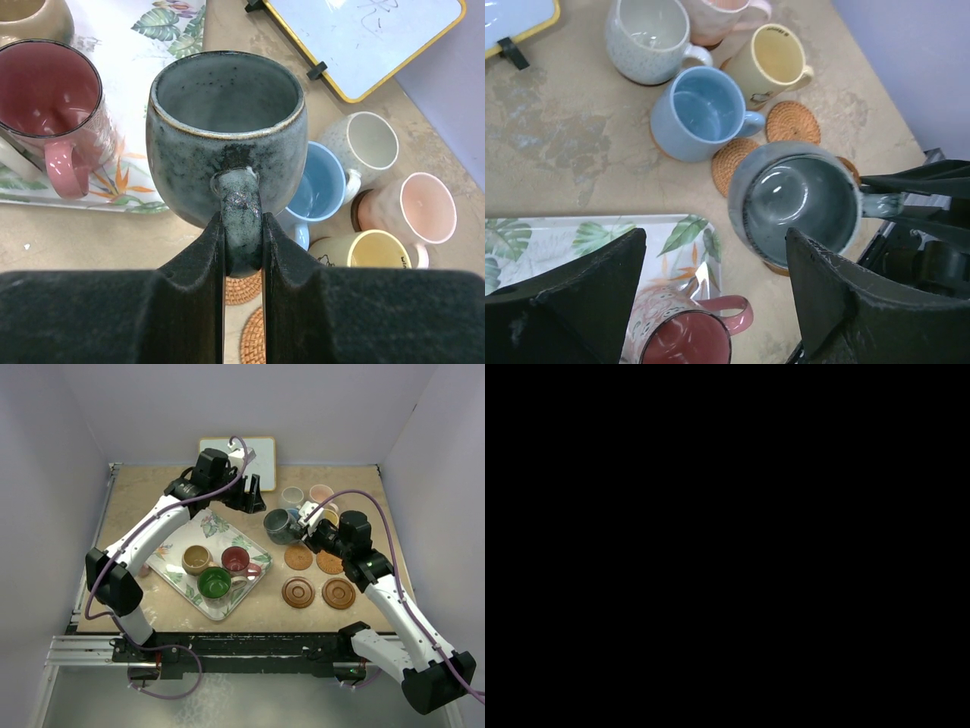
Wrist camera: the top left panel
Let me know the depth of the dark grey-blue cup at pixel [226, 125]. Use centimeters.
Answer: about 20.1 centimeters
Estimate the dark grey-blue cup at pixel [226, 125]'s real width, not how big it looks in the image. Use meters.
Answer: about 0.083 meters
